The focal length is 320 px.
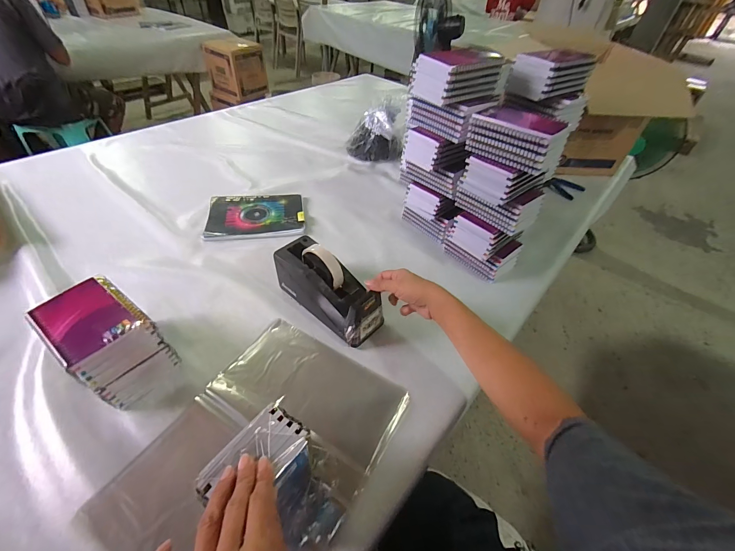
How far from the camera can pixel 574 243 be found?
0.76 meters

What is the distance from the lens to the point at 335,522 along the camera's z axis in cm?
37.2

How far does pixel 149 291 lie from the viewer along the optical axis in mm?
577

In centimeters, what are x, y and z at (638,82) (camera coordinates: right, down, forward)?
(101.5, -72.3, 120.5)

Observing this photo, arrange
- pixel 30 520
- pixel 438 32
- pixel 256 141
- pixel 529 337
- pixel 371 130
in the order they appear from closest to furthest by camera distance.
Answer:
pixel 30 520 < pixel 371 130 < pixel 256 141 < pixel 529 337 < pixel 438 32

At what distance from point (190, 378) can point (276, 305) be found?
0.575ft

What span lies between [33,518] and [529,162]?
772mm

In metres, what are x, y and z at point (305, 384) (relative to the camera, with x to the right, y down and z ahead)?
(-0.094, 0.167, 0.492)

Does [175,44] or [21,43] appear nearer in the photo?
[21,43]

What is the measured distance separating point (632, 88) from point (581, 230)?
89.5 cm

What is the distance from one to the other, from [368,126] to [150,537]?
0.93 metres

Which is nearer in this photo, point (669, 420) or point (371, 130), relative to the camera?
point (371, 130)

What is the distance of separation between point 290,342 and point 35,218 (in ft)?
2.07

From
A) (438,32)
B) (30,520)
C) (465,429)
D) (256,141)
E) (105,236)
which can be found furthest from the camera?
(438,32)

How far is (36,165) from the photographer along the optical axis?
85.0 centimetres

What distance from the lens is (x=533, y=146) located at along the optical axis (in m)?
0.47

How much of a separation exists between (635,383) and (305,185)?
156.8cm

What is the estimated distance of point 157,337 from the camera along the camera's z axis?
0.44 meters

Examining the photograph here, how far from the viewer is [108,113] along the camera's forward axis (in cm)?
169.2

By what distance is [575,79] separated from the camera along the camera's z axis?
561mm

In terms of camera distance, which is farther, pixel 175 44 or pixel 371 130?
pixel 175 44

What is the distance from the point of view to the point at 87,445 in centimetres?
42.6

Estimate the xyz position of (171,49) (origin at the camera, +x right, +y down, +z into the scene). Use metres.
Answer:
(-1.252, -1.440, 2.049)
